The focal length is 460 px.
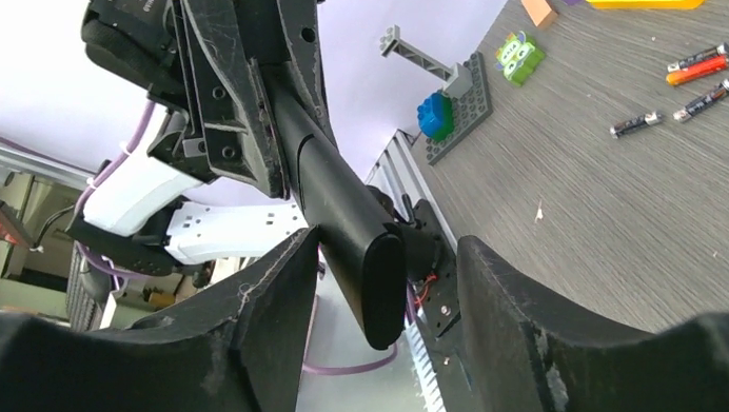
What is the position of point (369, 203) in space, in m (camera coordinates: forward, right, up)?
(0.124, 0.002, 0.001)

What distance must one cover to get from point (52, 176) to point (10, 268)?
447.7 cm

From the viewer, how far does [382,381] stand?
1.891 feet

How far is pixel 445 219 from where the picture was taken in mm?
585

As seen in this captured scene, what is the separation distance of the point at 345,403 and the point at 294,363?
0.58 m

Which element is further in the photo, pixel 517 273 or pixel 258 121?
pixel 258 121

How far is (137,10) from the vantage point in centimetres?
28.4

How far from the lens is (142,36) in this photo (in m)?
0.29

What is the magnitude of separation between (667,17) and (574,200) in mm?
182

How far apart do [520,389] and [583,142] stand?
0.40m

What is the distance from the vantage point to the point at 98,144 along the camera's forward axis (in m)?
0.74

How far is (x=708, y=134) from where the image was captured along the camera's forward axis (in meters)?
0.31

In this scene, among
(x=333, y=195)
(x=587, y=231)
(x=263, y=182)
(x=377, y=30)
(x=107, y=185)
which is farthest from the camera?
(x=377, y=30)

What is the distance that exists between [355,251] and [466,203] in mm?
458

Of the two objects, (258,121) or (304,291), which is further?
(258,121)

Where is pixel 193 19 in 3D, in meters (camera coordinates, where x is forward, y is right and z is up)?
(0.206, -0.077, 0.084)

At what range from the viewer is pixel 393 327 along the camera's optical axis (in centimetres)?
12.8

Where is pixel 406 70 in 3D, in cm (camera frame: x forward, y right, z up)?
(74.7, 7.0, 22.6)

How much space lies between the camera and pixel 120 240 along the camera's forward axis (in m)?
0.51

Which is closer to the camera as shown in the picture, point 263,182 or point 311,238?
point 311,238

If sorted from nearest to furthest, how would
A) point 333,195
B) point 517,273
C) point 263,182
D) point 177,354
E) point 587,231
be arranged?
1. point 177,354
2. point 517,273
3. point 333,195
4. point 263,182
5. point 587,231

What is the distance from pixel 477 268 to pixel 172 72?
282mm

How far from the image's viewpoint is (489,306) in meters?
0.09
